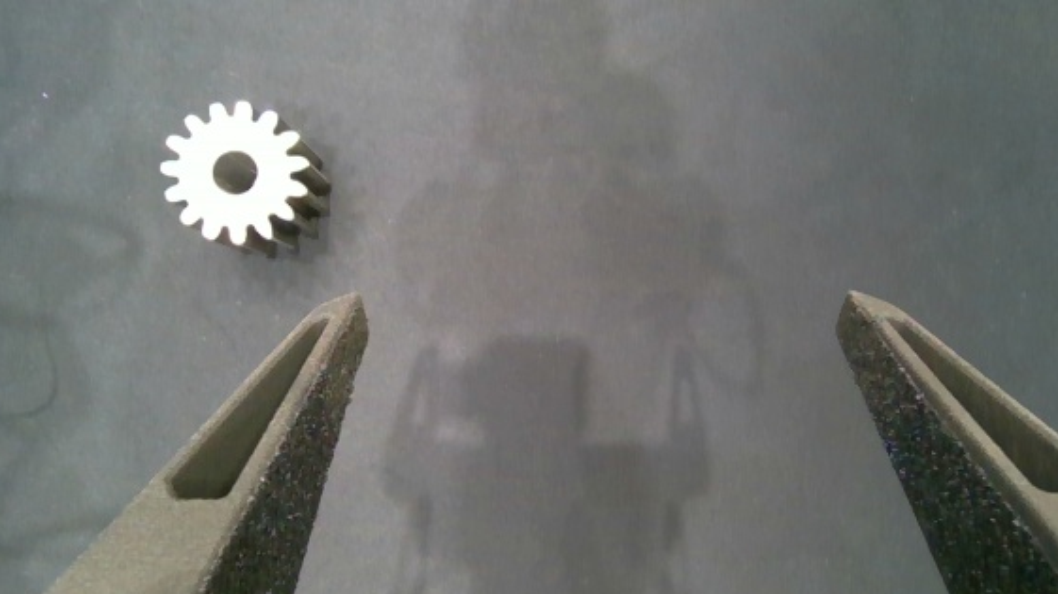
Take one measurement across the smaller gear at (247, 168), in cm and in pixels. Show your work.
Physical span: about 4.7 cm
Edges: (230, 243), (261, 114)
Apparent span = sqrt((261 - 230)^2 + (243 - 114)^2) = 133 px
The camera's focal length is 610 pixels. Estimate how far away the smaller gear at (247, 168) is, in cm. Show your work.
Depth = focal length * physical span / apparent span = 610 * 4.7 / 133 = 21.6 cm
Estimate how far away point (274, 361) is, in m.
0.10
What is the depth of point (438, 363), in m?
0.25
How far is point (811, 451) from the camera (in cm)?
26.1
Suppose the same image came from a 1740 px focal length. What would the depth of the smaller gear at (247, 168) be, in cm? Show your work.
Depth = focal length * physical span / apparent span = 1740 * 4.7 / 133 = 61.5 cm
